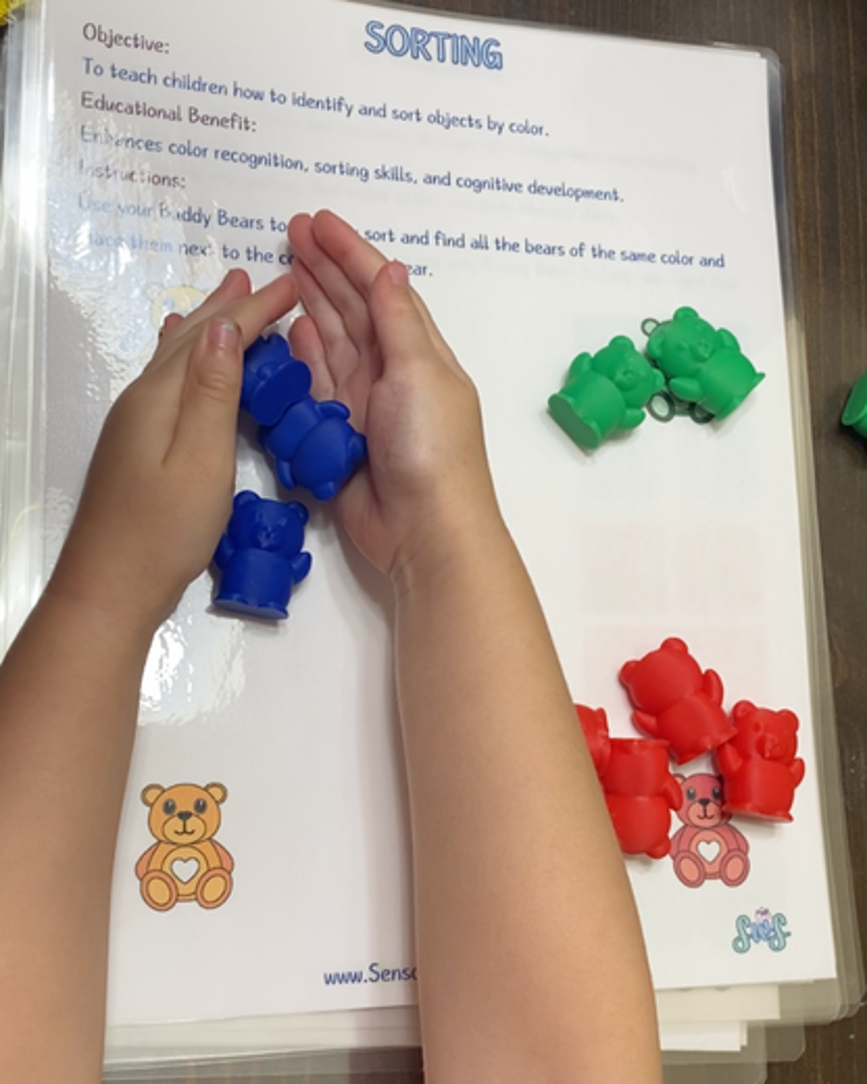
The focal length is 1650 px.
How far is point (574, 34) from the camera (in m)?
0.46
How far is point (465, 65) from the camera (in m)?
0.45
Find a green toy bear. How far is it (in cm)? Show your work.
Position in the image: (703, 363)
Edge pixels: (657, 324), (742, 399)
Span in the image = √((742 - 657)² + (399 - 324)²) = 113 px
Actual span ≈ 3.0 cm
Distance from the camera = focal length · actual span / span in the image = 1650 · 3.0 / 113 = 43.8 cm
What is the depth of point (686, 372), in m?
0.44
